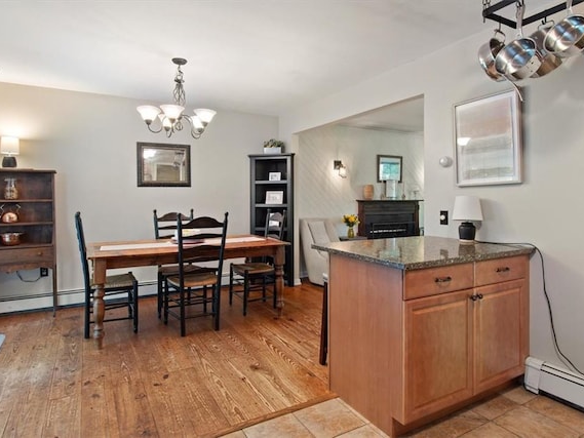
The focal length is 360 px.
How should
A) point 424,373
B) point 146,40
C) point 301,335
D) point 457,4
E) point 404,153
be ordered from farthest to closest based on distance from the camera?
point 404,153
point 301,335
point 146,40
point 457,4
point 424,373

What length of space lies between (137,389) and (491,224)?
2.61 m

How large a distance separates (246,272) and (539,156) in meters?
2.72

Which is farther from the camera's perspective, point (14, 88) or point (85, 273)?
point (14, 88)

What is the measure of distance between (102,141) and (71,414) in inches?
125

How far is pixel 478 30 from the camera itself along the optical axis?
100 inches

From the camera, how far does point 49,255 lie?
3.69 metres

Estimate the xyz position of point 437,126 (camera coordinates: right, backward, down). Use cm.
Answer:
(116, -287, -73)

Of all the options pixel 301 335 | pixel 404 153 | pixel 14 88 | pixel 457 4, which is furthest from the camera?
pixel 404 153

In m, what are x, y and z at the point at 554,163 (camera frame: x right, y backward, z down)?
(1.58, -2.18, -0.33)

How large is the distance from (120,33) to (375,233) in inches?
186

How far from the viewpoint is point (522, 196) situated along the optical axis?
7.68 feet

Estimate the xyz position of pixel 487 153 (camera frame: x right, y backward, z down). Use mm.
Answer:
(1353, -2510, -455)

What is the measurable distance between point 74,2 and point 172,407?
2.51 meters

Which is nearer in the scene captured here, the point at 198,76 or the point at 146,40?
the point at 146,40

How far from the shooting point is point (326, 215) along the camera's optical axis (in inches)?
227

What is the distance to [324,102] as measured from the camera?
14.0 feet

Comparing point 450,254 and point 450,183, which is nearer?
point 450,254

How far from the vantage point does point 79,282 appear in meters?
4.19

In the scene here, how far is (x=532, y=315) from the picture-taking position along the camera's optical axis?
230 centimetres

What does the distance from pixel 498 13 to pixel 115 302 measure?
15.1 ft

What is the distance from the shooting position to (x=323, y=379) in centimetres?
242

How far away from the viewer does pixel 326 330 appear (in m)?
2.59
